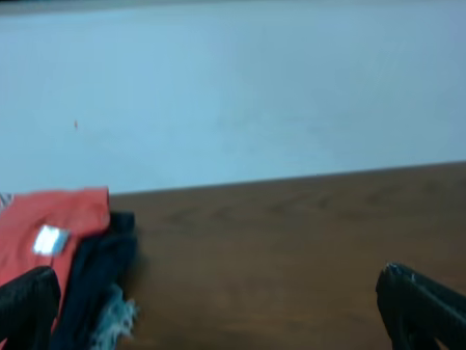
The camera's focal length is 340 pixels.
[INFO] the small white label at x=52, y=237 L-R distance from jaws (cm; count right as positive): -19
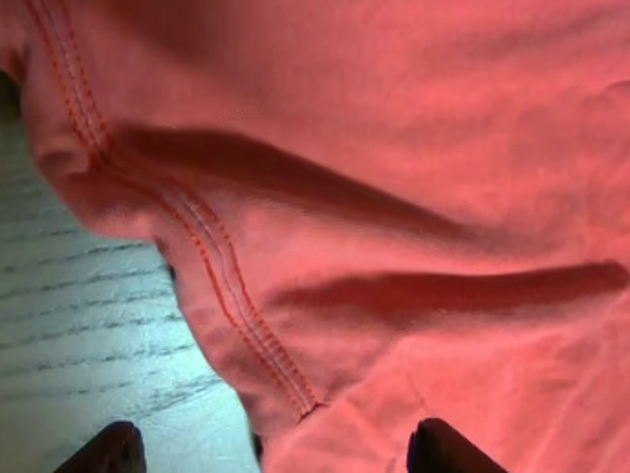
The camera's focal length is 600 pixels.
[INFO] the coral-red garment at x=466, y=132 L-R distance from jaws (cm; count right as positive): +6
